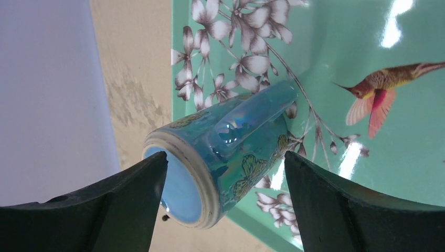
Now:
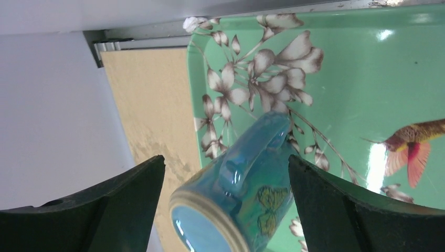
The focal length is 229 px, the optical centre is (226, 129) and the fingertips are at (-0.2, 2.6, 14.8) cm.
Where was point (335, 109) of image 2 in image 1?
[312, 49]
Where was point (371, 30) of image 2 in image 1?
out of view
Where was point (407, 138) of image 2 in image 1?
[375, 85]
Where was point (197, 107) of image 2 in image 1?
[176, 40]
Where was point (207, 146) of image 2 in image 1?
[181, 84]
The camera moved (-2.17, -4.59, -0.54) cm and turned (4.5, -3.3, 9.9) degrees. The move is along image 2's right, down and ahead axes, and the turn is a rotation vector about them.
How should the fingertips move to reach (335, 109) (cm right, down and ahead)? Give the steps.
Same point in image 1: (312, 49)
Lens distortion: small
Without the rotation = (312, 49) rotated by (-4.5, 3.3, -9.9) degrees = (311, 53)
Parallax in y = 53 - 109 = -56 px
Pixels from centre = 53 - 129 = -76 px
Depth = (focal length * move down - pixels from centre * move ahead) / parallax = (229 * (-4.59) - (-76) * (-0.54)) / (-56) = (-1051.11 - 41.04) / (-56) = -1092.15 / (-56) = 19.5 cm
Right of the camera = (x - centre x) * depth / focal length = (335 - 226) * 19.5 / 229 = 9.3 cm
Down from the camera = (y - centre y) * depth / focal length = (109 - 129) * 19.5 / 229 = -1.7 cm
From the fingertips = (right, down, depth) - fingertips = (9.3, -1.7, 19.5) - (-0.2, 2.6, 14.8) = (9.5, -4.3, 4.7) cm
Between the fingers? no
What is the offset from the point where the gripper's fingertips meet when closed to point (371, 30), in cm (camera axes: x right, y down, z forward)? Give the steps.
Same point in image 1: out of view, so can't triangulate
Depth ≈ 15.5 cm
Right of the camera ≈ 10.0 cm
Down from the camera ≈ -6.8 cm
From the fingertips = (right, down, depth) - fingertips = (10.0, -6.8, 15.5) - (-0.2, 2.6, 14.8) = (10.2, -9.4, 0.7) cm
Between the fingers? no
